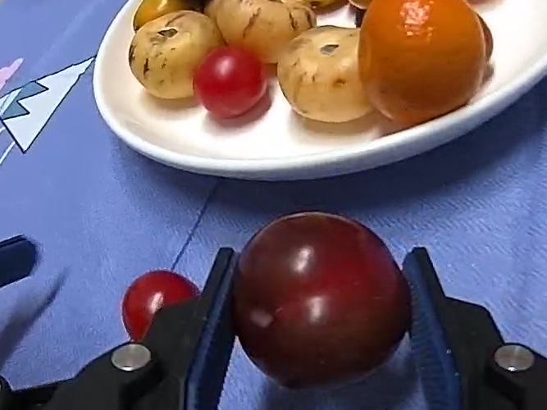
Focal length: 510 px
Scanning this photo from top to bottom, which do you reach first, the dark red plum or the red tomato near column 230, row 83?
the red tomato
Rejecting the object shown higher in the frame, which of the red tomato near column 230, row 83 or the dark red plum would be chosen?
the dark red plum
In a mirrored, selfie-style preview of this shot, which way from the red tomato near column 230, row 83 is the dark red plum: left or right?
left
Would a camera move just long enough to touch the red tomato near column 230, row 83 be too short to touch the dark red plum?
no
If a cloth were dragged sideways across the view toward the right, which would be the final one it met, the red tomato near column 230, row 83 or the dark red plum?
the dark red plum
